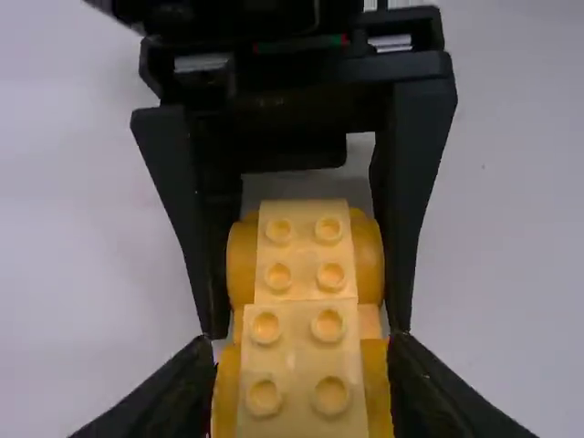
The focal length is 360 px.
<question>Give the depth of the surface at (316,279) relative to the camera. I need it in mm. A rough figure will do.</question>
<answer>Roughly 110 mm.</answer>
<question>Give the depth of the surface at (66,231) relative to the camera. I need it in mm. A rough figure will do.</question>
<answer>Roughly 170 mm.</answer>
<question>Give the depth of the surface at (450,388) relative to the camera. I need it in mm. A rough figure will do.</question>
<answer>Roughly 63 mm.</answer>
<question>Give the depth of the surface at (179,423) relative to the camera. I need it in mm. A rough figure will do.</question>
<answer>Roughly 70 mm.</answer>
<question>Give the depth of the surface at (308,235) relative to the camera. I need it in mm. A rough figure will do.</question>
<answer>Roughly 119 mm.</answer>
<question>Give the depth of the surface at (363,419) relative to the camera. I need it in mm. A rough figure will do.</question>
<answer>Roughly 84 mm.</answer>
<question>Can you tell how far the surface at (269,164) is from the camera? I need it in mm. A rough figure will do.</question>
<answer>Roughly 162 mm.</answer>
